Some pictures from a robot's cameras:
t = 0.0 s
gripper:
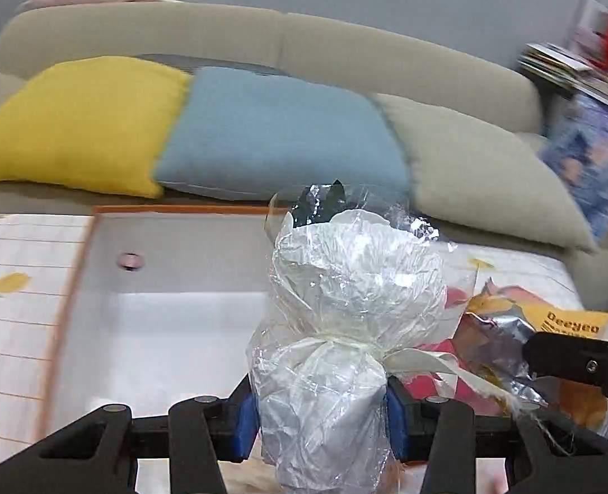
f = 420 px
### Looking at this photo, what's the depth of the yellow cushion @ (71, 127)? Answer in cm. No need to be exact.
Approximately 57 cm.

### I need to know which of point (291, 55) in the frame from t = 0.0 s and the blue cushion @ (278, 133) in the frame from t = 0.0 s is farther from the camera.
Point (291, 55) in the frame from t = 0.0 s.

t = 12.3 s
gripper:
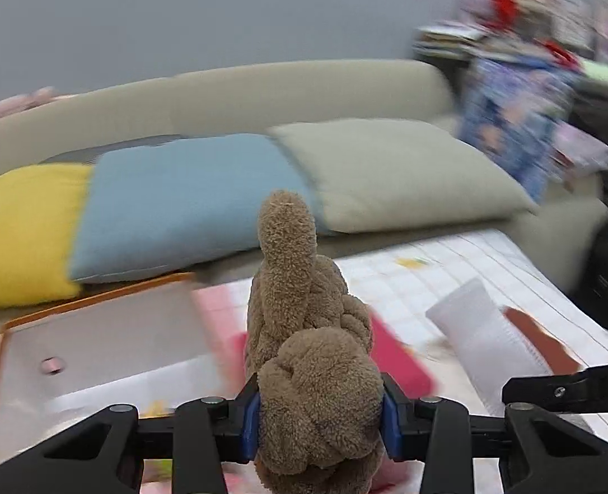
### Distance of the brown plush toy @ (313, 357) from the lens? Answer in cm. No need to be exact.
Approximately 13 cm.

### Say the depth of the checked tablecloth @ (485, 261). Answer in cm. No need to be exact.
Approximately 63 cm.

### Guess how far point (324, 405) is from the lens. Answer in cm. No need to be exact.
Approximately 12 cm.

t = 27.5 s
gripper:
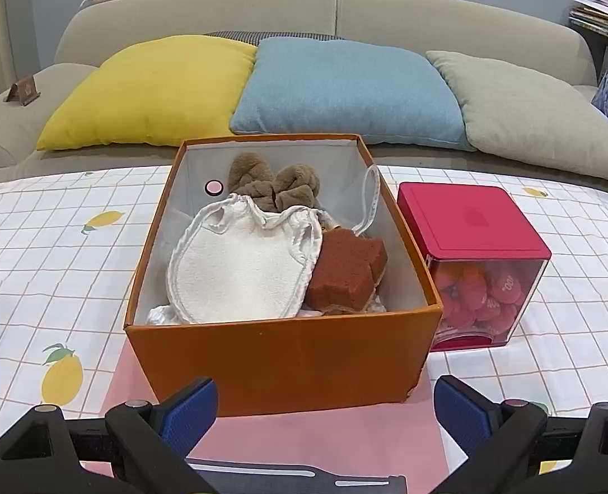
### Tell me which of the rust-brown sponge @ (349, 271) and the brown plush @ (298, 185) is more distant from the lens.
The brown plush.

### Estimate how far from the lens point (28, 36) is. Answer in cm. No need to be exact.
Approximately 213 cm.

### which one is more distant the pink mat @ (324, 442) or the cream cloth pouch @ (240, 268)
The cream cloth pouch.

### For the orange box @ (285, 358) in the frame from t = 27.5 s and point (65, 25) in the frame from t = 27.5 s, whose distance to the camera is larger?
Point (65, 25) in the frame from t = 27.5 s.

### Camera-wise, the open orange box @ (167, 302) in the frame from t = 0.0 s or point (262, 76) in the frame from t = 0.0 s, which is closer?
The open orange box @ (167, 302) in the frame from t = 0.0 s.

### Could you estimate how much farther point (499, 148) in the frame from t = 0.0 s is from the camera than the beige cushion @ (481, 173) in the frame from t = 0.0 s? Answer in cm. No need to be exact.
Approximately 11 cm.

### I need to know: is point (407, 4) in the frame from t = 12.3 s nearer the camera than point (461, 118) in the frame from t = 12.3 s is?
No.

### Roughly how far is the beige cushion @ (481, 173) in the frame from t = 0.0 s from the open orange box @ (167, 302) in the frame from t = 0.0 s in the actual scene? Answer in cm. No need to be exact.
Approximately 57 cm.

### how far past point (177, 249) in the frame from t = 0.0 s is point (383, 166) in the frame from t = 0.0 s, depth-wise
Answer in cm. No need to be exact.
Approximately 26 cm.

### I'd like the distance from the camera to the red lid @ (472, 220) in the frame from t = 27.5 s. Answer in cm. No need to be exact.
Approximately 34 cm.

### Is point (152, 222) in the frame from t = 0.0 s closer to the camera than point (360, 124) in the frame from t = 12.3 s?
Yes.

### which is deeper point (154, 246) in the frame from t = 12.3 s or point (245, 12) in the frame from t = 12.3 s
Point (245, 12) in the frame from t = 12.3 s.

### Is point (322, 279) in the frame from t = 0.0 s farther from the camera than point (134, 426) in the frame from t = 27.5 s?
Yes.

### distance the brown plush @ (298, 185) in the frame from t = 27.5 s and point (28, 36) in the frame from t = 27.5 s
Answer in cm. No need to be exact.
Approximately 291 cm.

